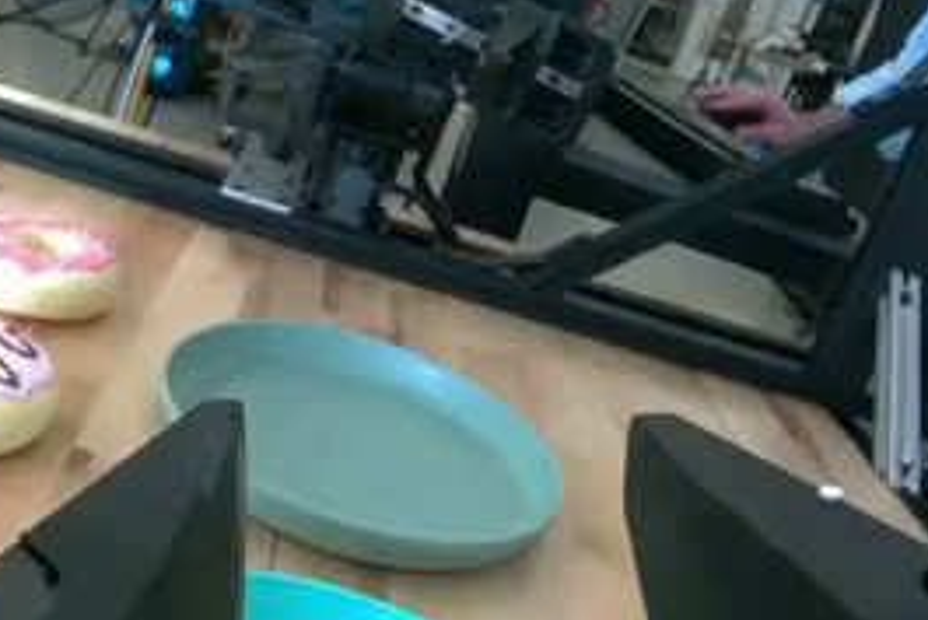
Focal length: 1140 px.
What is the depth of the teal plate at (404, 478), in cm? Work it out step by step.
Actual size ≈ 18.1 cm
Edge pixels: (161, 381), (556, 513)
Size in pixels = √((556 − 161)² + (513 − 381)²) = 416 px
Distance = focal length × actual size / size in pixels = 1140 × 18.1 / 416 = 49.6 cm
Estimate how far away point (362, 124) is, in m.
0.741
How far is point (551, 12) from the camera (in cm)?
56.8
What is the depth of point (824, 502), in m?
0.085
